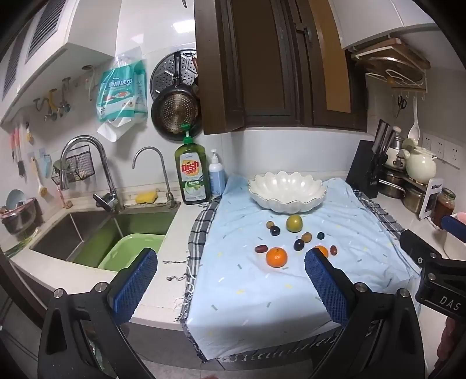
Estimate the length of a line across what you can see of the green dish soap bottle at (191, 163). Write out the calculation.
True size ≈ 29.5 cm
Edge pixels: (184, 124), (198, 203)
Size in pixels = √((198 - 184)² + (203 - 124)²) = 80 px
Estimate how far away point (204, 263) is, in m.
0.387
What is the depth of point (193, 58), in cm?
52.2
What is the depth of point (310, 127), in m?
0.709
